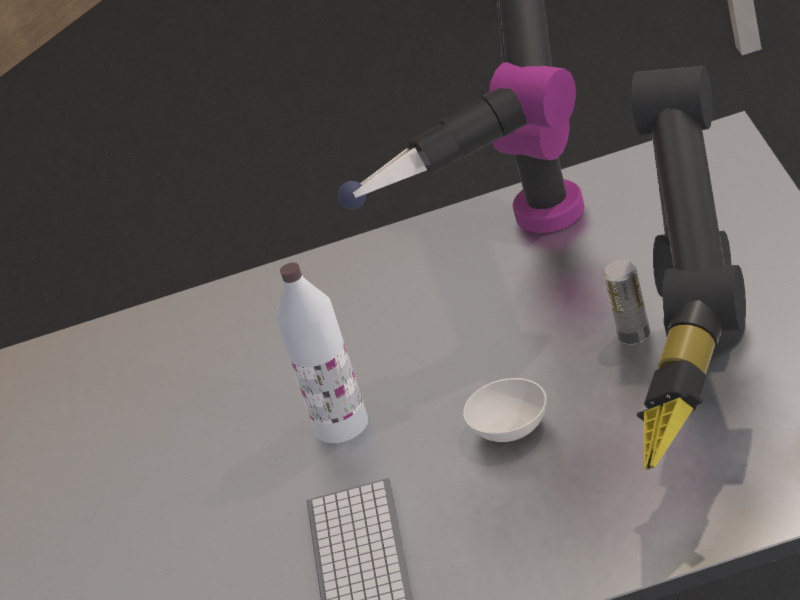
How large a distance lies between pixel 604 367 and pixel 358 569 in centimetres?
54.3

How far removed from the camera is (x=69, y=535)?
11.585 feet

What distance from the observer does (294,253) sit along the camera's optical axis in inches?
219.20

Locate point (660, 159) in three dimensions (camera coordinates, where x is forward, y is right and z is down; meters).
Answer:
(3.350, 0.385, -0.207)

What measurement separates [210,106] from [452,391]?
2815 mm

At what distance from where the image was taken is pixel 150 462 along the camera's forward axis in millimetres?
3630

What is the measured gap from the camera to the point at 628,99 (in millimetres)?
5766

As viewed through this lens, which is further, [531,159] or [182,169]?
[182,169]

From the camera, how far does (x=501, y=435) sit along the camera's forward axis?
3412 mm

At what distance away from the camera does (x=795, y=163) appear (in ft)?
17.591

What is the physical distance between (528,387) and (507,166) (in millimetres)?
2205

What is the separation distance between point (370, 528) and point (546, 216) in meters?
0.758

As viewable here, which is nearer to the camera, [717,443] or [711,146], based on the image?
[717,443]

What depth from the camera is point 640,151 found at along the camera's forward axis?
401.0cm

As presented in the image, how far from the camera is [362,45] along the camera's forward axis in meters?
6.324

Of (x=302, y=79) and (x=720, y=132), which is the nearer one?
(x=720, y=132)

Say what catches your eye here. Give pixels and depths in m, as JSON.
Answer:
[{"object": "can", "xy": [626, 302], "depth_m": 3.521}, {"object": "keyboard", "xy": [359, 544], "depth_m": 3.325}]

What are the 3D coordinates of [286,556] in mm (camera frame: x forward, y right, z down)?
(3369, -169, 381)
